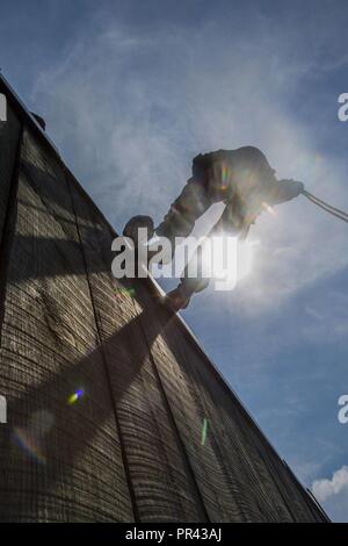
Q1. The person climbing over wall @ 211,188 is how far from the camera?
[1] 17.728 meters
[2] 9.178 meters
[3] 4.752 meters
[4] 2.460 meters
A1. 3

